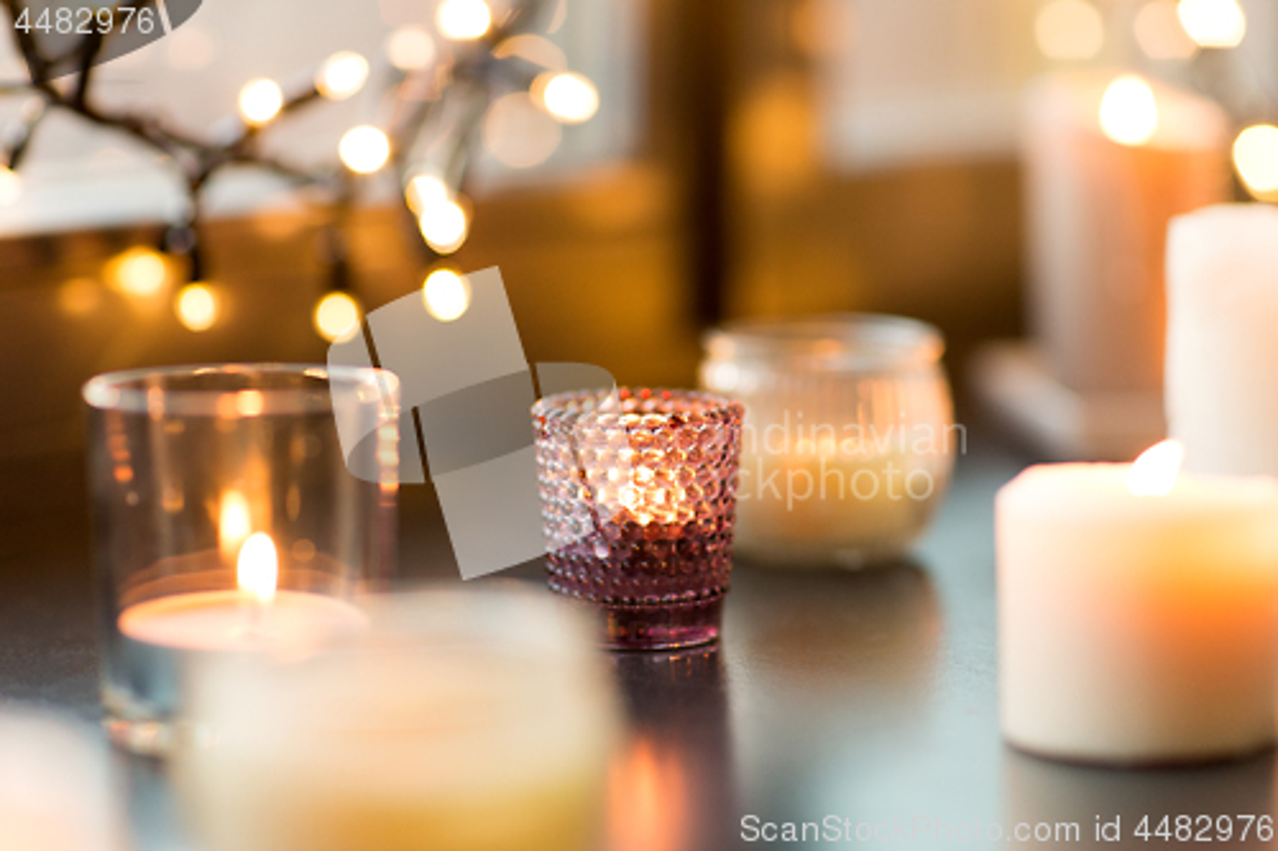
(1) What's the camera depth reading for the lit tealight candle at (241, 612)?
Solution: around 54.3 centimeters
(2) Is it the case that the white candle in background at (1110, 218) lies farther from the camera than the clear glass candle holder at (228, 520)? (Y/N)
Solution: Y
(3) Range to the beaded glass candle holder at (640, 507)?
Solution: around 59.5 centimeters
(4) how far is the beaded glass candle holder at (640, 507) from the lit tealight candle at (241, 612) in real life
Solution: around 10.9 centimeters
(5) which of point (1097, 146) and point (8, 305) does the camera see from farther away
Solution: point (1097, 146)
